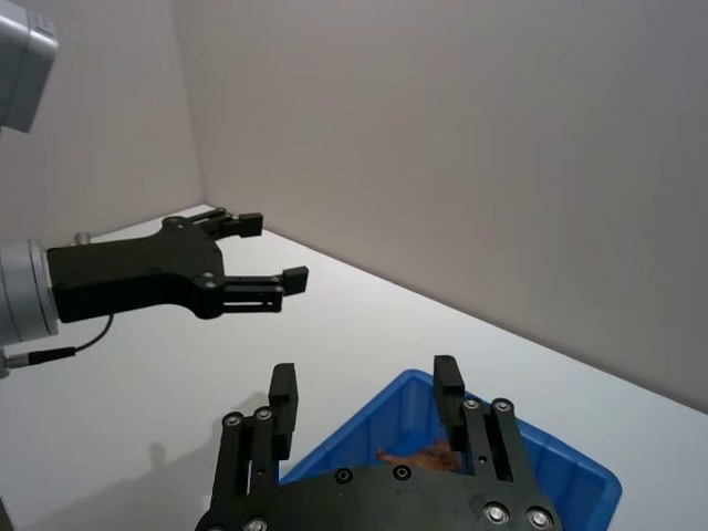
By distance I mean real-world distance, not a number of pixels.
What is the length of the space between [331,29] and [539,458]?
531 millimetres

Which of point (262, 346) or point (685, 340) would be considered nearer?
point (685, 340)

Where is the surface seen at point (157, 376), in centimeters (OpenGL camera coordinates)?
(-21.8, -12.4, -48.6)

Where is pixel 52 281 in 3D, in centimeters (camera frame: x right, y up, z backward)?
(-16.0, -0.8, -23.1)

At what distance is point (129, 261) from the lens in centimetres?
25.6

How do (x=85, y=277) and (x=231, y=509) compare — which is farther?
(x=85, y=277)

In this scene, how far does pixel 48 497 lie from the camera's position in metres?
0.362

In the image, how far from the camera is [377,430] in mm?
359

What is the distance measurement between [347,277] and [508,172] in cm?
27.6

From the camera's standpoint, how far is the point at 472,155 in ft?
1.609

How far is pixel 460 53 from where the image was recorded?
457 millimetres

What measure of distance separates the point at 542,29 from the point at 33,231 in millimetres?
791

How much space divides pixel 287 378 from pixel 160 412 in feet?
1.136

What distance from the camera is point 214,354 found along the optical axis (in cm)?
51.4

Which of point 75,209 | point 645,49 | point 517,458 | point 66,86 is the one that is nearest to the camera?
point 517,458

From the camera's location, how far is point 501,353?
501mm

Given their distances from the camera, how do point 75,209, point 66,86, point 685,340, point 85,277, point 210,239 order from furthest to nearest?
point 75,209 > point 66,86 > point 685,340 > point 210,239 > point 85,277

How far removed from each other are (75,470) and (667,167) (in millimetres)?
585

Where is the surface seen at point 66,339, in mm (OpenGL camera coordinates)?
(-361, -93, -547)

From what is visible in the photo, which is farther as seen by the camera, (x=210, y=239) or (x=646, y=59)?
(x=646, y=59)

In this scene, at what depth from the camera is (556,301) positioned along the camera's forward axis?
0.487 metres

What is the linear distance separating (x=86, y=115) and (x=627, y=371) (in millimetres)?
853

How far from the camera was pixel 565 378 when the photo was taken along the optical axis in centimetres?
46.4
